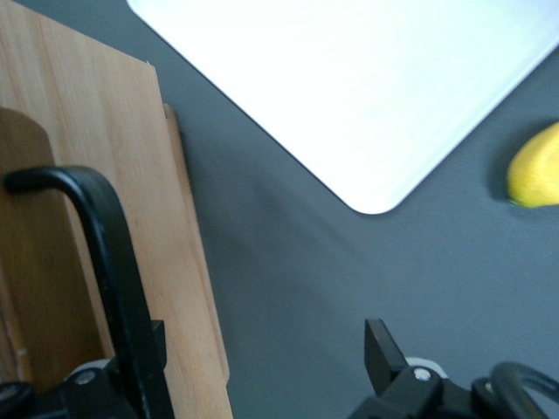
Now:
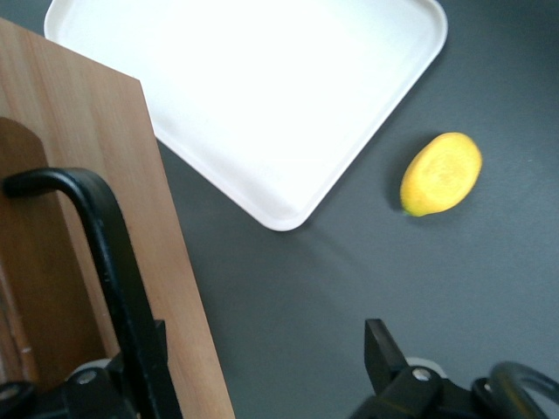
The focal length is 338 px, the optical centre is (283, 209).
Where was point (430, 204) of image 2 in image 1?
[549, 195]
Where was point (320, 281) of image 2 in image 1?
[405, 270]
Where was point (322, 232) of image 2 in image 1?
[413, 218]
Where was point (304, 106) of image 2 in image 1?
[408, 81]
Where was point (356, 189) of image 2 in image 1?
[457, 175]
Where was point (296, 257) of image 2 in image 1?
[381, 243]
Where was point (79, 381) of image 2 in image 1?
on the gripper
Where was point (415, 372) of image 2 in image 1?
on the gripper
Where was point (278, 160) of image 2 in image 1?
[373, 138]
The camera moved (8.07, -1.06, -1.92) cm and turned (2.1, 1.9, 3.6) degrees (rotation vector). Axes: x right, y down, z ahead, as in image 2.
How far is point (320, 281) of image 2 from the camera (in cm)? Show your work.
In image 1: (405, 270)
Lens distortion: small
Without the rotation = (405, 270) rotated by (-2.1, -1.9, -3.6) degrees = (397, 275)
Shift in x = 397 − 320 = 77 px
Pixels from centre = 397 − 283 = 114 px
Depth = (focal length × move right − pixels from centre × move ahead) / shift = (338 × 8.07 − 114 × (-1.92)) / 77 = (2727.66 − (-218.88)) / 77 = 2946.54 / 77 = 38.3 cm
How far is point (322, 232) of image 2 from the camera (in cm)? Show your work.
In image 1: (413, 218)
Lens distortion: small
Without the rotation = (413, 218) rotated by (-2.1, -1.9, -3.6) degrees = (401, 222)
Shift in x = 401 − 322 = 79 px
Pixels from centre = 401 − 283 = 118 px
Depth = (focal length × move right − pixels from centre × move ahead) / shift = (338 × 8.07 − 118 × (-1.92)) / 79 = (2727.66 − (-226.56)) / 79 = 2954.22 / 79 = 37.4 cm
